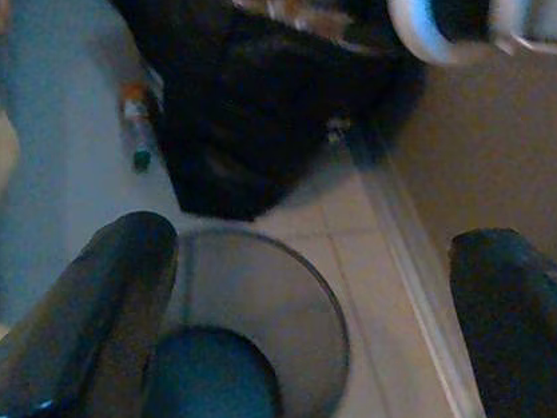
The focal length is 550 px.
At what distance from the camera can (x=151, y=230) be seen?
0.10m

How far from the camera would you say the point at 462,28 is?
207mm

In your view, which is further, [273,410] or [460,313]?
[273,410]

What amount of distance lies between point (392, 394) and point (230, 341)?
0.812 ft

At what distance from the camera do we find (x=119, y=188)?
0.87 m

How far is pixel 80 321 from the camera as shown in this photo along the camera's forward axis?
66 mm

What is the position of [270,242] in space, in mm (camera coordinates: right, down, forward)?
(-10, 39, 646)

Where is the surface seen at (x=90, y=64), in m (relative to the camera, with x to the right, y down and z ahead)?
(-0.348, -0.267, 0.986)

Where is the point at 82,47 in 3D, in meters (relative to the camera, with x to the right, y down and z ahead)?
(-0.370, -0.305, 1.003)

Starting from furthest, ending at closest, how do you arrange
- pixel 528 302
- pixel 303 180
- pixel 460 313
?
pixel 303 180 > pixel 460 313 > pixel 528 302

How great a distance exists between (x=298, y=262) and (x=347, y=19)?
0.35 m

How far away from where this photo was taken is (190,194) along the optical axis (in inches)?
34.85

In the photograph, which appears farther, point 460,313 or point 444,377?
point 444,377

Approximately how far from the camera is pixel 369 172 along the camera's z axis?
37.78 inches

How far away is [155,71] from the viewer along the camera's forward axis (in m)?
0.83

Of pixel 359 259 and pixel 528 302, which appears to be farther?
pixel 359 259

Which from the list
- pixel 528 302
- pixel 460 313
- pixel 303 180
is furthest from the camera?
pixel 303 180

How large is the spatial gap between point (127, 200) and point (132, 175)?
49mm

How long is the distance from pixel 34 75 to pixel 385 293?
0.71m

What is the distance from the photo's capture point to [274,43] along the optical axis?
2.341ft

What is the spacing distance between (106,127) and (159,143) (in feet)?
0.35

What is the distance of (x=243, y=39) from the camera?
71.2cm

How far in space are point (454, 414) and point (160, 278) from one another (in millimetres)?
802
